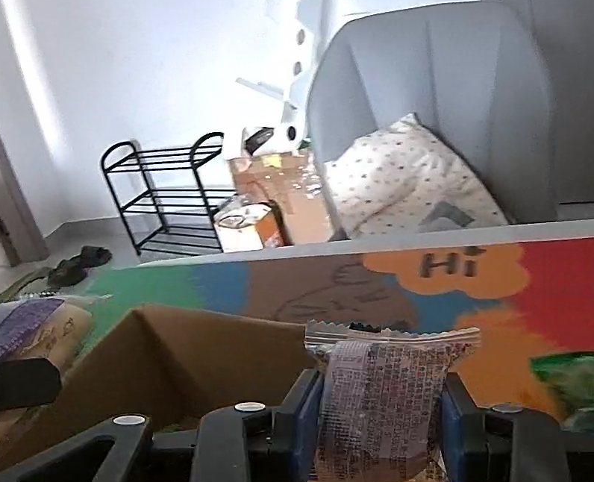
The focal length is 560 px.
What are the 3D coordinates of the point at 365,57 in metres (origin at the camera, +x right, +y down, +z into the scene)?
(0.126, -0.359, 1.044)

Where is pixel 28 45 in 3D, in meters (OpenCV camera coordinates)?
(-1.383, -0.970, 2.463)

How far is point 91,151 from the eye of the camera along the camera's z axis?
104.21 inches

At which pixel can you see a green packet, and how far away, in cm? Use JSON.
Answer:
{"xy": [580, 389], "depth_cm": 28.4}

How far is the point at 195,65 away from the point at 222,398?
6.637ft

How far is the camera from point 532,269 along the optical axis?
1.463 ft

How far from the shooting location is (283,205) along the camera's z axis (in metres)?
1.953

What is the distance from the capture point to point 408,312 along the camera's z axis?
0.450 m

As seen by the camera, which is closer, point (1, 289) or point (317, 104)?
point (317, 104)

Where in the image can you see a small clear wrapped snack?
(386, 400)

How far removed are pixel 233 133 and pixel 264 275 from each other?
57.80 inches

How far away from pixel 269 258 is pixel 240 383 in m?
0.269

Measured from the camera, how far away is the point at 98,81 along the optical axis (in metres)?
2.409

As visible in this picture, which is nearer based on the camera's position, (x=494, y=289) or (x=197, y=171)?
(x=494, y=289)

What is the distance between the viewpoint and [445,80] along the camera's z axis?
1.009m

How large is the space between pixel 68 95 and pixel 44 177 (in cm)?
54.1

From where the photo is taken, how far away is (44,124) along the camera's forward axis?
8.807ft

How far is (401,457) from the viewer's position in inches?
4.58
